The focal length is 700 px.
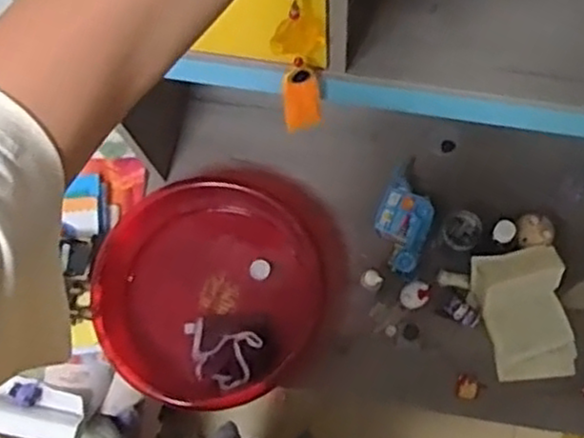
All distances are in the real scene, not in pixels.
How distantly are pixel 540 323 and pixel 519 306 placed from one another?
0.150 ft

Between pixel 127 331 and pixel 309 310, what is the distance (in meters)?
0.305

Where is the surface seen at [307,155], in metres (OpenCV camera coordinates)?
(0.026, -0.108, 1.187)

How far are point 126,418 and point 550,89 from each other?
998 millimetres

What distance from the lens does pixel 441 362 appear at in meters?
1.136

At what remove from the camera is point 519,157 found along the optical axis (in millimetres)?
1184

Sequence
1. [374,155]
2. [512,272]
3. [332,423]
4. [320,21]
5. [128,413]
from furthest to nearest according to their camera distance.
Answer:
[332,423] → [128,413] → [374,155] → [512,272] → [320,21]

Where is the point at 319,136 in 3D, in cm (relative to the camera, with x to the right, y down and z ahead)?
(4.7, -13.9, 117.7)

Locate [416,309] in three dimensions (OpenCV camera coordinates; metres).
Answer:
(0.204, 0.148, 1.133)

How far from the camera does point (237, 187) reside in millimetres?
1151

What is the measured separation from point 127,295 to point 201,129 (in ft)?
0.993

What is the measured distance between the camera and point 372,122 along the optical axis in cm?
115.0

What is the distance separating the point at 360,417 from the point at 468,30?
112.9 centimetres

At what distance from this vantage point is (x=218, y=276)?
1161mm

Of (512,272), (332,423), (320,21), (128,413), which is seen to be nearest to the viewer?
(320,21)

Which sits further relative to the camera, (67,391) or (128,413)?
(128,413)

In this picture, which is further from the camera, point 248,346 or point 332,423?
point 332,423

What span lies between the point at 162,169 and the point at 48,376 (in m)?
0.407

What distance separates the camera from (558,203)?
3.802 ft

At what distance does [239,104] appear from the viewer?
1177mm

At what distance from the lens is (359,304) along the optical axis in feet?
3.733

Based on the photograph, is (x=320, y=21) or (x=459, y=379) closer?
(x=320, y=21)

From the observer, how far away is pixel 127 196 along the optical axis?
1.279m
